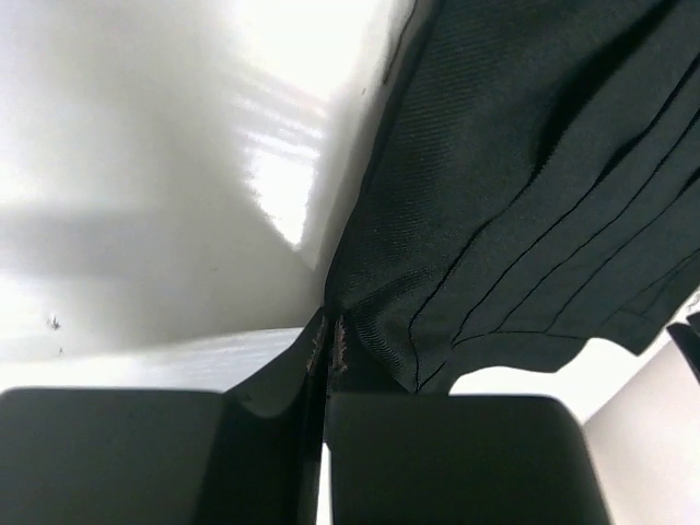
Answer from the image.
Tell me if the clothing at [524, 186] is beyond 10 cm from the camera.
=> yes
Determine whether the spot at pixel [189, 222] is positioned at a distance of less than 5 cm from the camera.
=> no
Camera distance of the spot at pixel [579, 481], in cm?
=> 3.1 cm.
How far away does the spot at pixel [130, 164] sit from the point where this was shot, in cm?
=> Around 8.6 cm.
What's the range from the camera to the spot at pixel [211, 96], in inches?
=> Estimated at 3.4 in.
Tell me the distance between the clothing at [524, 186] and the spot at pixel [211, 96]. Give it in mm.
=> 124 mm or so.
